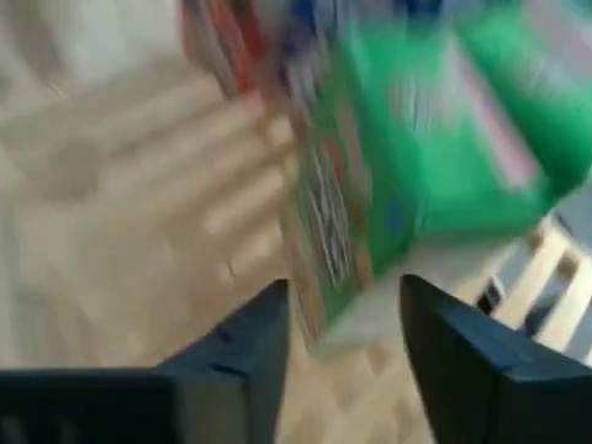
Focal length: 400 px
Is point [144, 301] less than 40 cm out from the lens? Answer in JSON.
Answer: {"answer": true}
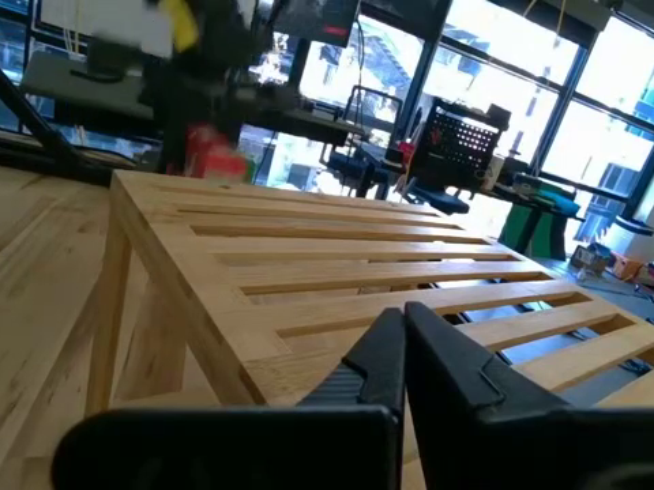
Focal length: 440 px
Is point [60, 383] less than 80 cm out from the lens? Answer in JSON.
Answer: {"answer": true}
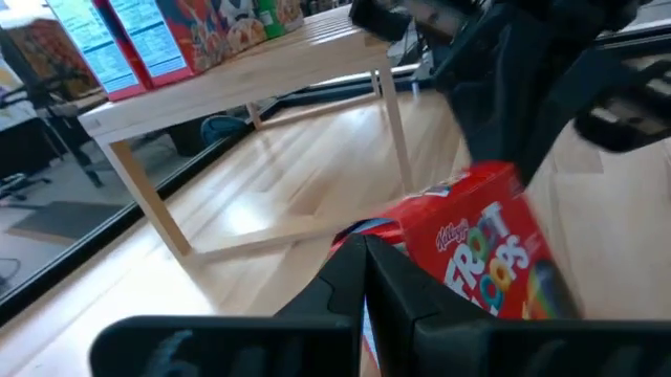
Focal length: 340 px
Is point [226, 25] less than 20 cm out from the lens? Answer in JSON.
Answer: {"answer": false}
